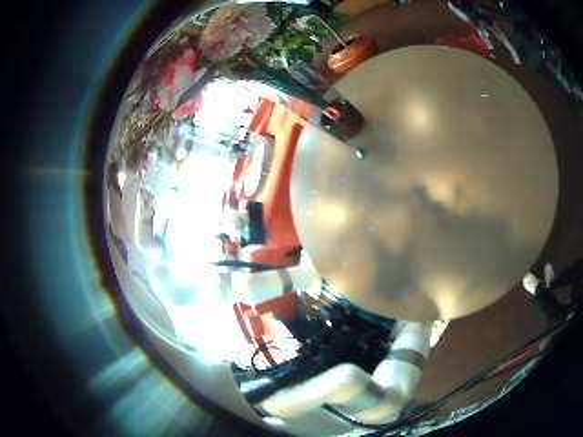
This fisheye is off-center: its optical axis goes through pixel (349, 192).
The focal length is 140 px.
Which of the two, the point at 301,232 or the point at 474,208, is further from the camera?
the point at 301,232

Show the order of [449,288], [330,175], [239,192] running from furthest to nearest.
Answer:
1. [239,192]
2. [330,175]
3. [449,288]

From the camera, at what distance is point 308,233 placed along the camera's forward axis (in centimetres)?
45.9

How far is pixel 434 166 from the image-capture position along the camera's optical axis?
264 mm

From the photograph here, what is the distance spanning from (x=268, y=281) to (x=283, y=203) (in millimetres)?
740

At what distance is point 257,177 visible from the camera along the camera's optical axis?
1.810 metres

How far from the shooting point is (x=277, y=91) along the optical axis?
0.227 meters

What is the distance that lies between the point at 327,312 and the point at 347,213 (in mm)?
449

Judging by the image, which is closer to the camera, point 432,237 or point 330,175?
point 432,237

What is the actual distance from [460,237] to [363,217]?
22.5 cm

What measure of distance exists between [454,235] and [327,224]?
338 millimetres

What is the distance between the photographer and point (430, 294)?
218mm

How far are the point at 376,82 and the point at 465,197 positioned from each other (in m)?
0.453

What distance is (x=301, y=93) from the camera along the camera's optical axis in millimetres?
240

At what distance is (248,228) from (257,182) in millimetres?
1197

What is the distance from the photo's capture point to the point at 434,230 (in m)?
0.246

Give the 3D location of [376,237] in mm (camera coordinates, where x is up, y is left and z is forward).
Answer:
(-109, -63, 317)

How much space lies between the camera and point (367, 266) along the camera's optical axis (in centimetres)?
31.6

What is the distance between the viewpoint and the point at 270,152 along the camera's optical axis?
6.503ft

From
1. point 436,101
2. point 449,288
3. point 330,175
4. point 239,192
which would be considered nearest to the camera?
point 449,288

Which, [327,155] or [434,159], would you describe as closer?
[434,159]

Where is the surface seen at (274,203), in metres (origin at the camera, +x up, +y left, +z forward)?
(-0.080, 0.573, 0.950)

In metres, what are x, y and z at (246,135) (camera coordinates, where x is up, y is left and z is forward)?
(2.133, 3.871, 4.112)
